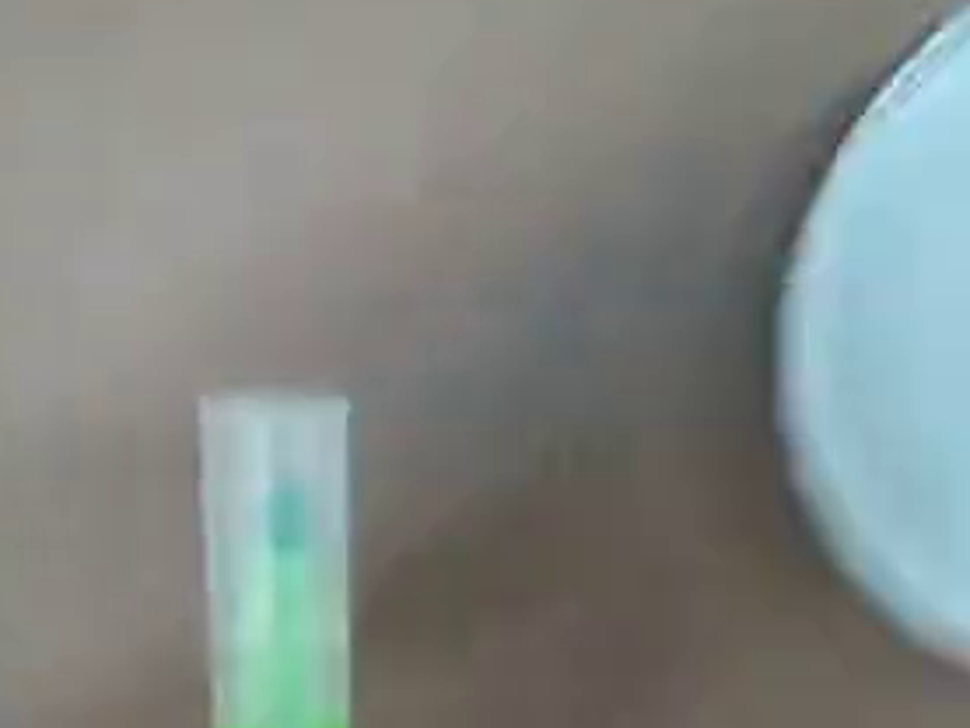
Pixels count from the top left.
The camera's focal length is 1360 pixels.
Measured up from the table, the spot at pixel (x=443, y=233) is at 0 millimeters.
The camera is 352 millimeters above the table.
